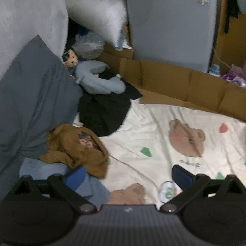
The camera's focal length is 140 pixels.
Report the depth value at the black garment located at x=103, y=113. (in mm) 621 mm.
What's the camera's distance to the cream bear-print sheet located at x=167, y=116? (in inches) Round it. 26 in.
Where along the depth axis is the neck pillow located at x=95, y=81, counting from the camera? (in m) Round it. 0.60 m.
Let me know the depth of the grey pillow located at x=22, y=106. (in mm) 420 mm.
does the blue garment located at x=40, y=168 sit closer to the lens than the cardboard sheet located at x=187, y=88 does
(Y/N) Y.
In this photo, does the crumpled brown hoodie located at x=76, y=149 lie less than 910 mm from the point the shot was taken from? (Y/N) Y.
